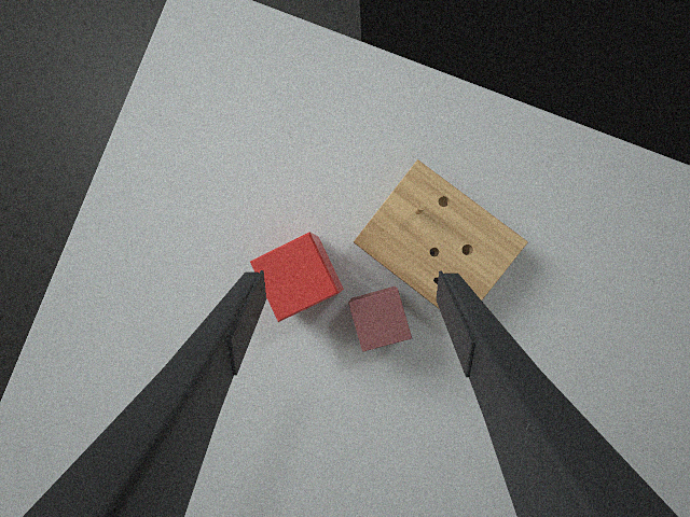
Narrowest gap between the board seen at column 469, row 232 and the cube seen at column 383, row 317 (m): 0.006
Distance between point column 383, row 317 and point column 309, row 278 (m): 0.052
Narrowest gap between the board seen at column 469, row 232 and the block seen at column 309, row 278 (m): 0.021
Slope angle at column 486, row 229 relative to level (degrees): 0
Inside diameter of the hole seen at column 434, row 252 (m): 0.006
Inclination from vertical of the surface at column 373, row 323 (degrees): 90
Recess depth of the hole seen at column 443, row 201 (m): 0.006
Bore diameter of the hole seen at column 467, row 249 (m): 0.007
